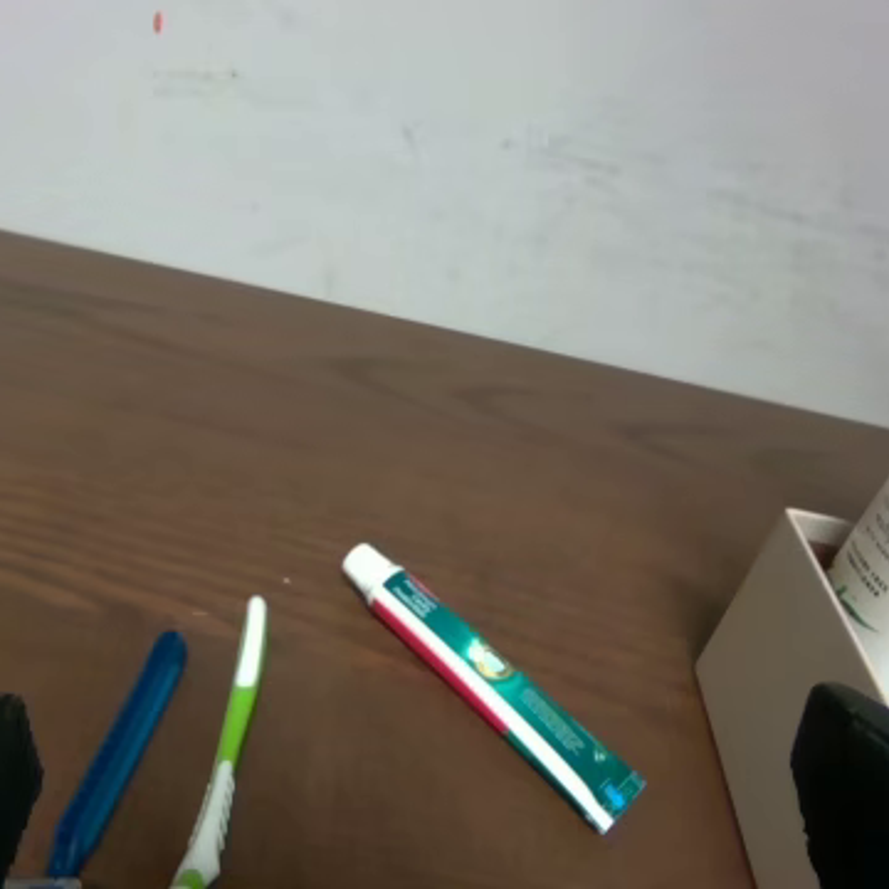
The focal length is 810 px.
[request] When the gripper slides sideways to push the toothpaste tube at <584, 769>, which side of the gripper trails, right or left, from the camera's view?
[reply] left
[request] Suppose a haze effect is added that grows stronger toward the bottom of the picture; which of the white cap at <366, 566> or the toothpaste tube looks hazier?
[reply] the toothpaste tube
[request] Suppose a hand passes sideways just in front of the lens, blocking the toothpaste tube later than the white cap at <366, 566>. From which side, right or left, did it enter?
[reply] left
